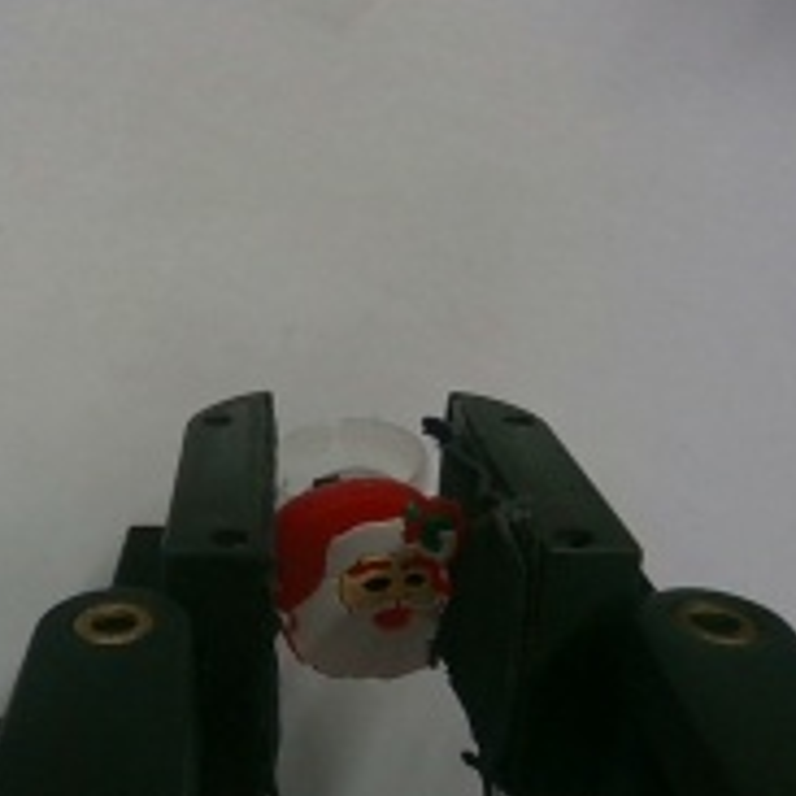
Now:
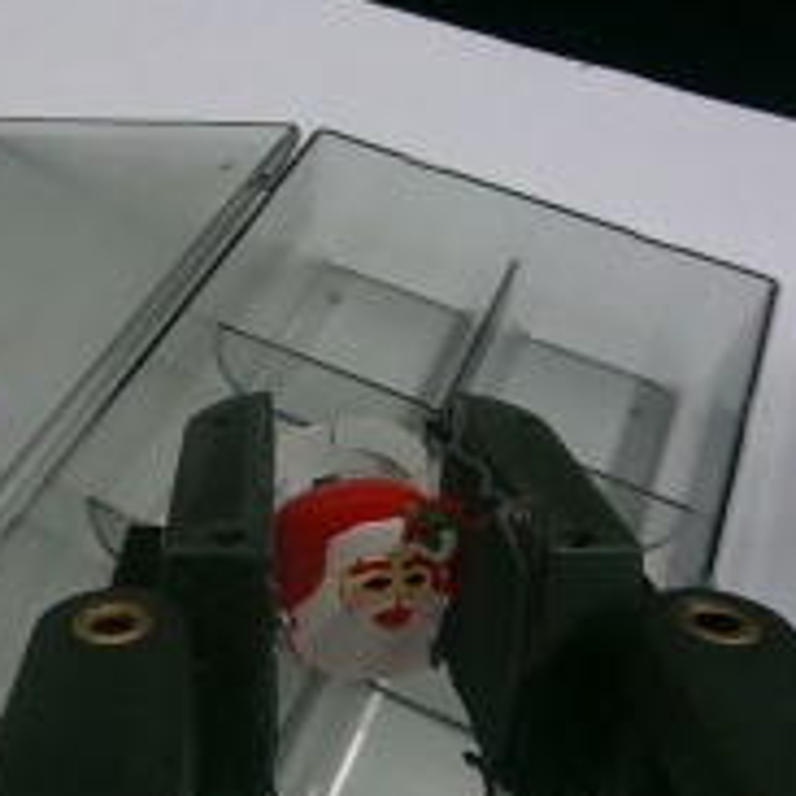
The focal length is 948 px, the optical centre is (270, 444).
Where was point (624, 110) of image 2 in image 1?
out of view
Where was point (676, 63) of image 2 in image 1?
out of view
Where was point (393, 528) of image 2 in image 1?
moved
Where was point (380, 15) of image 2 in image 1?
out of view
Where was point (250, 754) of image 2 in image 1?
on the gripper
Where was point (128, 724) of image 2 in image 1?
on the gripper
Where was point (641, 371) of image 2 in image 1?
out of view
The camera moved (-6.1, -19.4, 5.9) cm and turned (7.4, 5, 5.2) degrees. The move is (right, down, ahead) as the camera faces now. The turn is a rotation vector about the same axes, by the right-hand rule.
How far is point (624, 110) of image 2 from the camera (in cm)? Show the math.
Same point in image 1: out of view, so can't triangulate
Depth by eye ≈ 33.9 cm
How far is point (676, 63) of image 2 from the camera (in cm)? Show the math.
Same point in image 1: out of view, so can't triangulate
Depth by eye ≈ 43.6 cm
